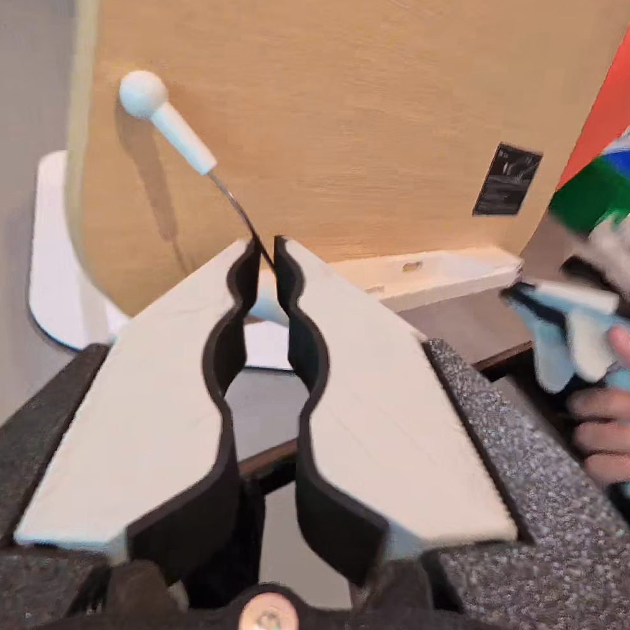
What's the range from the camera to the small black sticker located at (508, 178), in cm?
approximately 29.5 cm
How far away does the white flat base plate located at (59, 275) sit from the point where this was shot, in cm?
approximately 27.0 cm
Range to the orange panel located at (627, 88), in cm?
approximately 58.3 cm
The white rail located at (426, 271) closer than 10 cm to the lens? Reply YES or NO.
NO
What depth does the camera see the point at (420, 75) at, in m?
approximately 0.195 m
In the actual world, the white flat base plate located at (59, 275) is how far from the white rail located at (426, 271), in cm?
approximately 19.3 cm
